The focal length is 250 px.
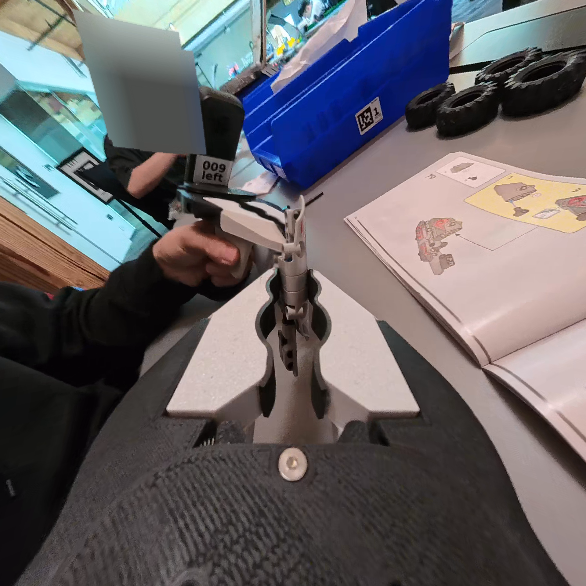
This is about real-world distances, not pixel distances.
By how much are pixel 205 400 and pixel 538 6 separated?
671 mm

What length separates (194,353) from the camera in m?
0.08

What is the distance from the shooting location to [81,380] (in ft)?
1.06

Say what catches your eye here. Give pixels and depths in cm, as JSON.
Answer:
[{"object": "blue bin", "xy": [333, 104], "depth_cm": 32.4}, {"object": "grey table", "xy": [412, 164], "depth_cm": 27.9}]

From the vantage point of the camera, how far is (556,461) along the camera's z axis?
9.9cm

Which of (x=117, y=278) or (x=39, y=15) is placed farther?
(x=39, y=15)

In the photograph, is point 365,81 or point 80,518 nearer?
point 80,518

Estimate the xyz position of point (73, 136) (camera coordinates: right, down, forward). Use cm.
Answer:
(-352.5, -250.8, 394.1)

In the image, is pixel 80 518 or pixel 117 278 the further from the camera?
pixel 117 278

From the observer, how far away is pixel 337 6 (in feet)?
10.06

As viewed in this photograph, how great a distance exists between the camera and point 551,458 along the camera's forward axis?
100mm

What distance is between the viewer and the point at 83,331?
0.31 meters

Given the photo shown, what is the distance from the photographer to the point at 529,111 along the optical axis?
22.9cm

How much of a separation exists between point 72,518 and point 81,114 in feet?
20.89

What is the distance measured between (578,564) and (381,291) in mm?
147

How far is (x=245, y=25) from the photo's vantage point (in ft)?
14.40

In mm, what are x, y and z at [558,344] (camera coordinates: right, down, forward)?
(124, 24, 114)

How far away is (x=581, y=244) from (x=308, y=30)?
4.74 m
